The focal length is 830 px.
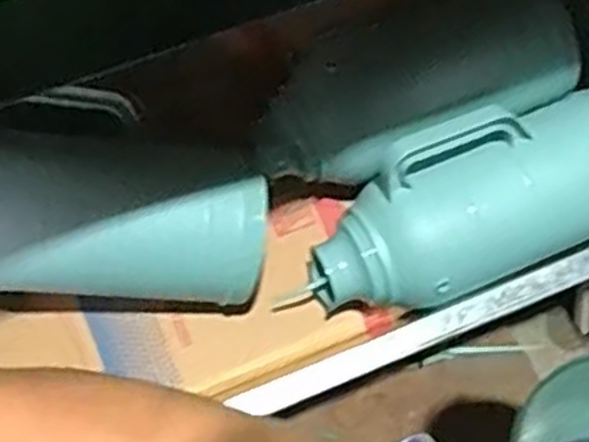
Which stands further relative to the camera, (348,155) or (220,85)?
(220,85)

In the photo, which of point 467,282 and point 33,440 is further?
point 467,282

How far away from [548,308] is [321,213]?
0.42 metres

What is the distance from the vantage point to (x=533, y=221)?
85.1 centimetres

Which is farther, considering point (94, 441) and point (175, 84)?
point (175, 84)

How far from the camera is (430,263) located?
2.710 feet

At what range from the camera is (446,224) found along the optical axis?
82.8 cm

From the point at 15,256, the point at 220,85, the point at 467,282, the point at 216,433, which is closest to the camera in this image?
the point at 216,433

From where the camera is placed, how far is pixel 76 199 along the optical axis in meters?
0.74

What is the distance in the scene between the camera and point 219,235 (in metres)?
0.80

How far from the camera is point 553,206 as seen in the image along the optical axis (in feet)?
2.80

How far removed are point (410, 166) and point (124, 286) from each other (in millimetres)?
301

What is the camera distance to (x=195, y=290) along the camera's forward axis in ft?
2.71

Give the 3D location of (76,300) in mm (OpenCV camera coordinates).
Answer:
(-227, 83, 879)

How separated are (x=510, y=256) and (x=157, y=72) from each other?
44.8 cm

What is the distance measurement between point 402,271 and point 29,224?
1.165 ft

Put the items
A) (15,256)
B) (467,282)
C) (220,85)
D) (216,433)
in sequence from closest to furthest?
(216,433) < (15,256) < (467,282) < (220,85)

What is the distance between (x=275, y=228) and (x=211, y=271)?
6.26 inches

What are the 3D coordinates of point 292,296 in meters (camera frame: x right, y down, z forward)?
(-0.002, 0.085, 0.935)

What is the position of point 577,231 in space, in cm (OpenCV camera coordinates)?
(29.6, 1.1, 86.1)

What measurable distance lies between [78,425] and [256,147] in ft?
1.79

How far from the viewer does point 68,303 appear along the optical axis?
0.88 meters

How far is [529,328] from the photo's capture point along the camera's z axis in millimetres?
1175
